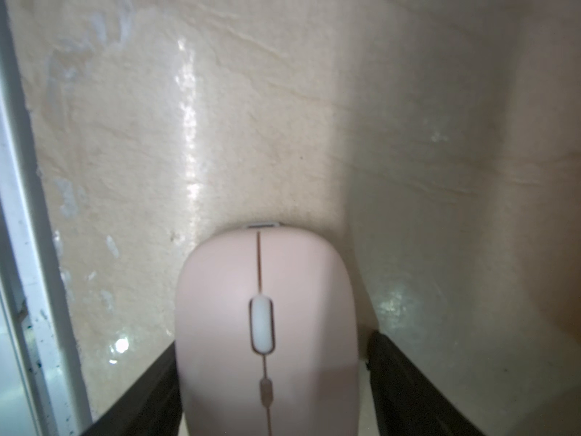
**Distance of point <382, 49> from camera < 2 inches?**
no

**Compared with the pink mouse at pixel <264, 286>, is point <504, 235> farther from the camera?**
yes

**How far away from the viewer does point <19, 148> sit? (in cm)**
About 7.6 centimeters.

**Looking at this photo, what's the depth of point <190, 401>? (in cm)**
The depth is 7.1 centimeters.

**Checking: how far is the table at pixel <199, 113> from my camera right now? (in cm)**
Roughly 7.6 centimeters from the viewpoint.

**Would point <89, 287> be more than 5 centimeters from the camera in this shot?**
yes

